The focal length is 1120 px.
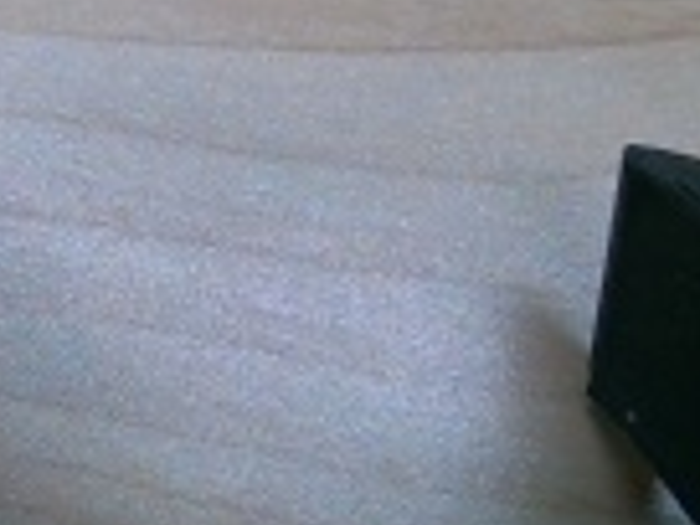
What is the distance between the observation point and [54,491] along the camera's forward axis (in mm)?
99

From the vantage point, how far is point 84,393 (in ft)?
0.34

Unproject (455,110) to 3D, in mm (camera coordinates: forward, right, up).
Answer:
(122, 11, 16)

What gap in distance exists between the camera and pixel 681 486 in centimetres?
9.4

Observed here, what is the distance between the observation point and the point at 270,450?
104 mm

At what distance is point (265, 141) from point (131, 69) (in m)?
0.02

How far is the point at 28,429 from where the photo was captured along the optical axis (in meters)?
0.10

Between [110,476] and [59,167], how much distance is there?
0.03 metres

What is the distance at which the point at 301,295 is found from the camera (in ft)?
0.36

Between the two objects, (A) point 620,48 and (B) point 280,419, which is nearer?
(B) point 280,419

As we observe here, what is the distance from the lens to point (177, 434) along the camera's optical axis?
0.338ft

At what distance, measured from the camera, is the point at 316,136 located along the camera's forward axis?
11.8 cm

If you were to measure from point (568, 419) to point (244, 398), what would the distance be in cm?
3.0

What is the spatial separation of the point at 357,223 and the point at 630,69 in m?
0.04

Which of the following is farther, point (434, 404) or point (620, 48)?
point (620, 48)

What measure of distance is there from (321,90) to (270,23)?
0.01 m

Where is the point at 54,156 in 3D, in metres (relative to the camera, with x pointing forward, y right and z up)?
(0.113, -0.031, 0.011)

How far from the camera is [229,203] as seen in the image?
11.4cm

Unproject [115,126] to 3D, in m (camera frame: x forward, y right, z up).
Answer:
(0.115, -0.025, 0.014)

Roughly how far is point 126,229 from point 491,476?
4.1 cm

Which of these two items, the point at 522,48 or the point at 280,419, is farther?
the point at 522,48
